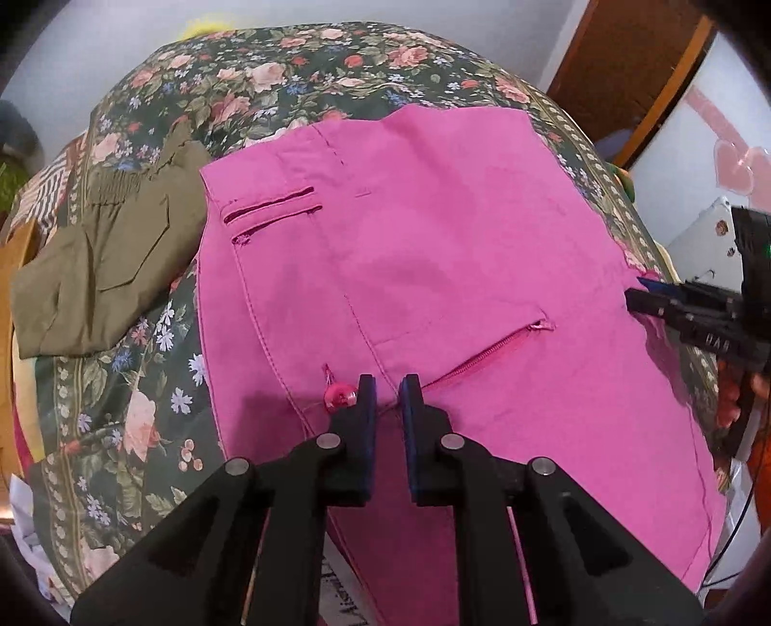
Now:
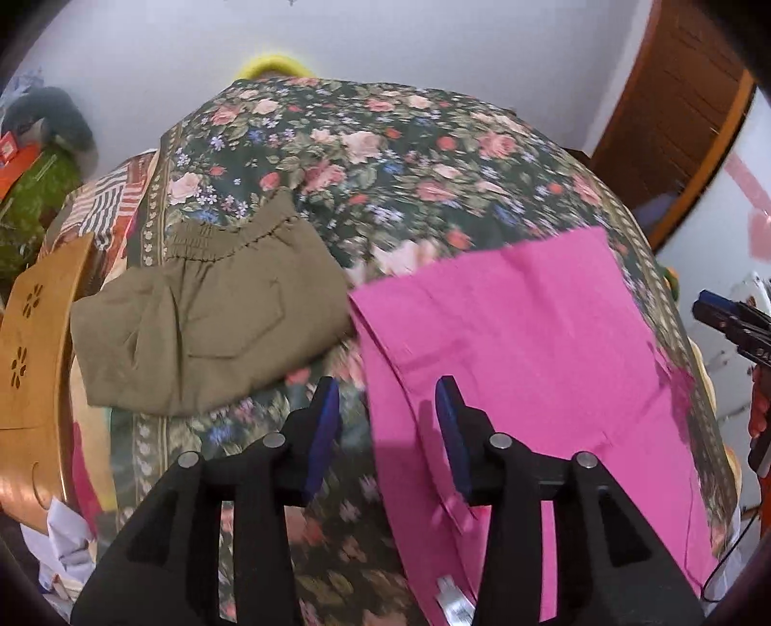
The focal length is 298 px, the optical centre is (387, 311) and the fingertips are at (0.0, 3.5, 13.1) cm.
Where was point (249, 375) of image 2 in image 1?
[138, 292]
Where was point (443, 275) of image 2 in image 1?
[301, 139]
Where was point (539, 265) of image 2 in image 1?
[429, 129]
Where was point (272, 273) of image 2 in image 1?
[165, 192]
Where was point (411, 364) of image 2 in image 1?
[241, 213]
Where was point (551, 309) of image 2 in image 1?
[449, 173]
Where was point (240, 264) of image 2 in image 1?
[142, 195]
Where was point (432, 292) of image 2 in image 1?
[281, 152]
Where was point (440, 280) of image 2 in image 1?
[295, 142]
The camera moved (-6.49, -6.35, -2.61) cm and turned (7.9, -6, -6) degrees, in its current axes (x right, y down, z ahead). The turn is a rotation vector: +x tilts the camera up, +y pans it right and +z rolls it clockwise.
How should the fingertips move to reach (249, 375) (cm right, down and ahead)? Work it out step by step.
Same point in image 1: (138, 292)
Lens distortion: too large to triangulate
Estimated depth ≈ 23.2 cm
Right of the camera ≈ -11.8 cm
Down from the camera ≈ 5.6 cm
From the fingertips = (right, down, depth) - fingertips = (-11.8, 5.6, 23.2) - (0.0, 3.5, 13.1) = (-11.8, 2.1, 10.1) cm
Between the fingers? no
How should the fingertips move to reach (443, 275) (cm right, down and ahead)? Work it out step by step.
Same point in image 1: (301, 139)
Lens distortion: too large to triangulate
Estimated depth ≈ 20.1 cm
Right of the camera = (x - centre x) · depth / focal length = (443 - 387) · 20.1 / 298 = 3.8 cm
Down from the camera = (y - centre y) · depth / focal length = (275 - 311) · 20.1 / 298 = -2.4 cm
From the fingertips = (right, down, depth) - fingertips = (3.8, -2.4, 20.1) - (0.0, 3.5, 13.1) = (3.8, -5.9, 7.0) cm
Between the fingers? no
